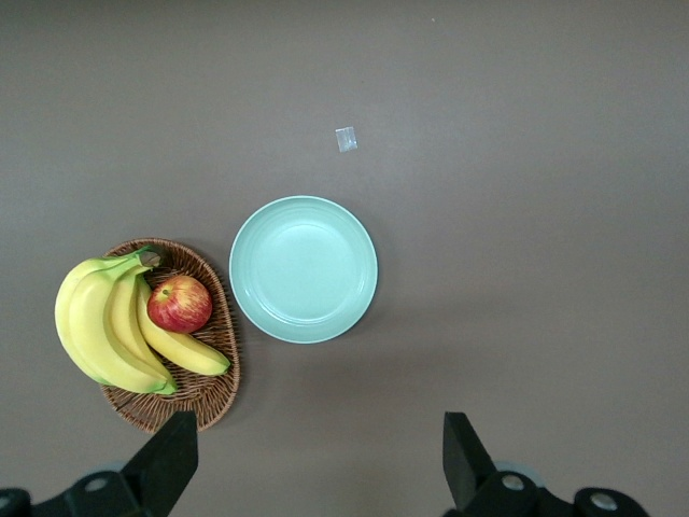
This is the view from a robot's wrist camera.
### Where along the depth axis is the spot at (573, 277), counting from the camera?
21.9 inches from the camera.

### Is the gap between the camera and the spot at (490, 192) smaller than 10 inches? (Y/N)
N

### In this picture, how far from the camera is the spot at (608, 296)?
The depth is 21.9 inches.

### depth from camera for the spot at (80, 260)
The depth is 23.5 inches.

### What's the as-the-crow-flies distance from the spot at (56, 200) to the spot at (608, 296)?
Approximately 30.6 inches.

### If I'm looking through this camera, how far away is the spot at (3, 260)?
Its depth is about 23.8 inches.

